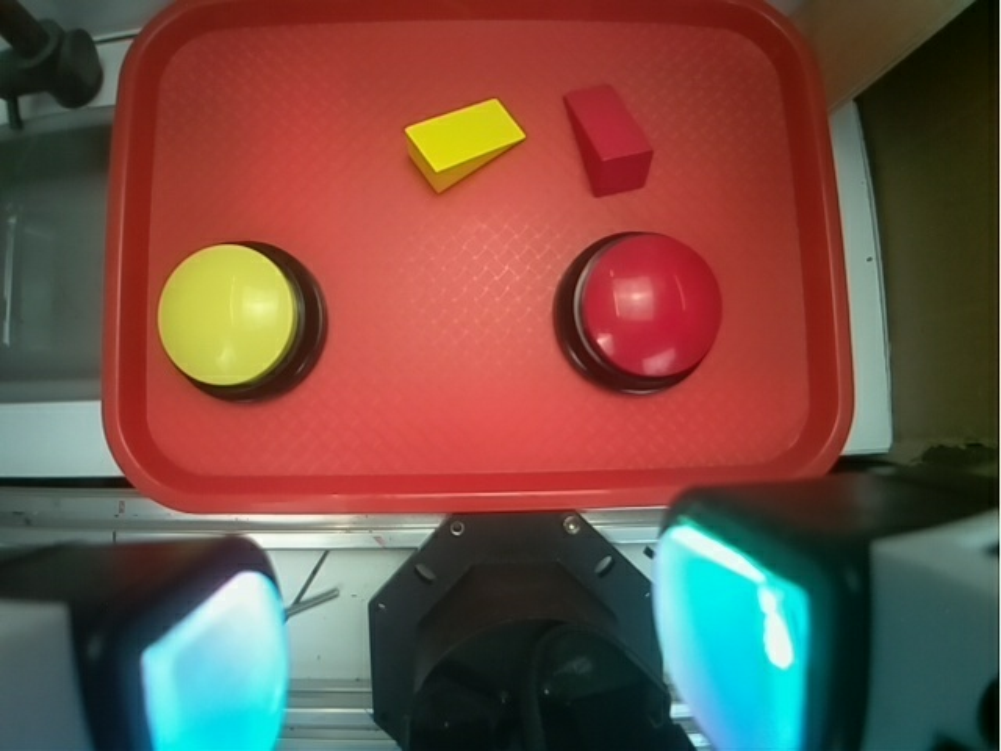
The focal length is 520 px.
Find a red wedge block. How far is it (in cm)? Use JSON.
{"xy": [607, 141], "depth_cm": 27.2}
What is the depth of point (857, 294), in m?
0.307
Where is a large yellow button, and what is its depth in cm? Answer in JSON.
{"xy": [235, 319], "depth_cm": 25.2}
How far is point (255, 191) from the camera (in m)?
0.288
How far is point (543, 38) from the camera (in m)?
0.296
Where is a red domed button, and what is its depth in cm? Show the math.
Pixel: (643, 310)
Edge pixels: (638, 233), (638, 391)
Span in the image = 391 − 233 = 158 px
Real span ≈ 8.1 cm
Distance = focal length × real span ÷ span in the image = 520 × 8.1 ÷ 158 = 26.7 cm
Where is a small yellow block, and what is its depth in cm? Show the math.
Pixel: (465, 141)
Edge pixels: (446, 112), (481, 167)
Span in the image = √((481 − 446)² + (167 − 112)²) = 65 px
Real span ≈ 3.4 cm
Distance = focal length × real span ÷ span in the image = 520 × 3.4 ÷ 65 = 27.2 cm
